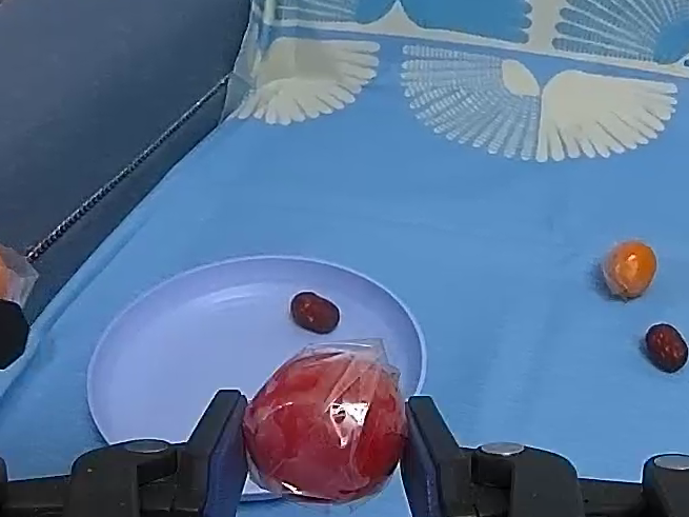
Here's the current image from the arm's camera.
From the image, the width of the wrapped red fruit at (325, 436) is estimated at 2.8 cm.
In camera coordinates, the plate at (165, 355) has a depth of 49.3 cm.
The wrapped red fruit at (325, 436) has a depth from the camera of 12.7 cm.
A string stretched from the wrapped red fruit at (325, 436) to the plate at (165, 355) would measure 38.3 cm.
